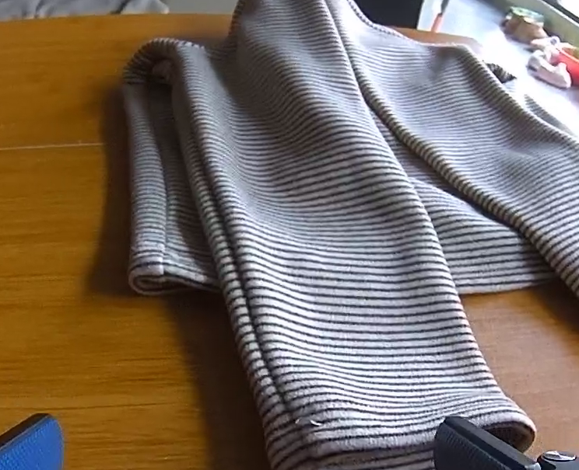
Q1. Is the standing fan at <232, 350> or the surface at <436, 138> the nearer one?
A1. I can't tell, because I don't see any standing fan.

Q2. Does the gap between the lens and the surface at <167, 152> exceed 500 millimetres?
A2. no

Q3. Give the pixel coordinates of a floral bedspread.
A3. I don't see the floral bedspread anywhere in the frame.

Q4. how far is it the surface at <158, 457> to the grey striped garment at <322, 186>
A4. I get 150 millimetres.

